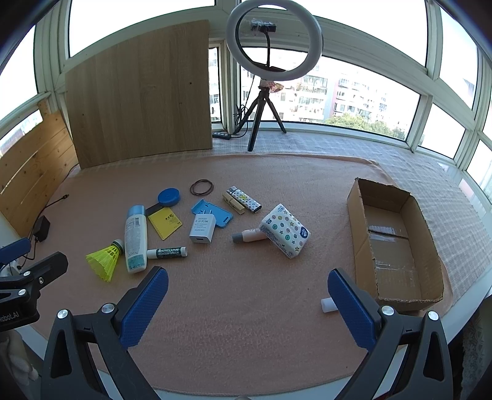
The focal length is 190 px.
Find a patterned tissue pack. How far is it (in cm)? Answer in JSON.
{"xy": [284, 229], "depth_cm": 28.9}
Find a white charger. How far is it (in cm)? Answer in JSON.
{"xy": [202, 229], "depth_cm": 30.8}
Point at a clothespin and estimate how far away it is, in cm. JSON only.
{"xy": [234, 205], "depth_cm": 36.5}
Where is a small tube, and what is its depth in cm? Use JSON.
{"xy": [249, 236], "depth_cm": 31.1}
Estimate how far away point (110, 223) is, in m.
0.344
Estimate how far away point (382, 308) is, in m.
0.060
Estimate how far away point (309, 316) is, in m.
0.232
